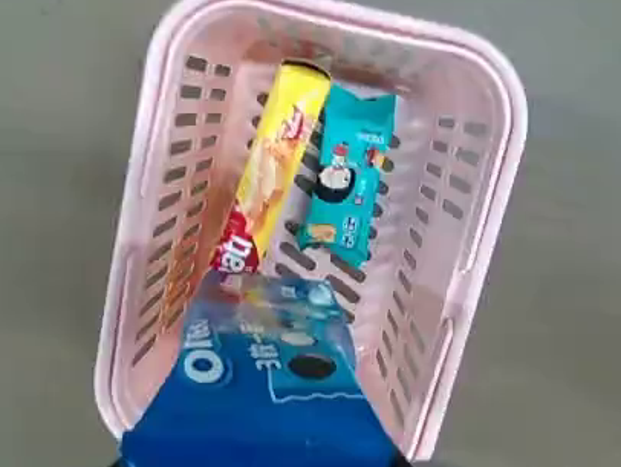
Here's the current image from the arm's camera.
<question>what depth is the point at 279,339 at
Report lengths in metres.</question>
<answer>0.173 metres</answer>
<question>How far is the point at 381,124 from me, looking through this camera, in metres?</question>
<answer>0.420 metres</answer>
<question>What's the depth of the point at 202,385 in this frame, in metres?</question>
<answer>0.139 metres</answer>
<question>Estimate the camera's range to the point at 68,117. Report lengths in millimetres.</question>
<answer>457 millimetres</answer>
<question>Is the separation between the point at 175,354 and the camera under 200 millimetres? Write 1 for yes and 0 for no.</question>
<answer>0</answer>
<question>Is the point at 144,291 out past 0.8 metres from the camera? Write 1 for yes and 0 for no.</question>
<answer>0</answer>
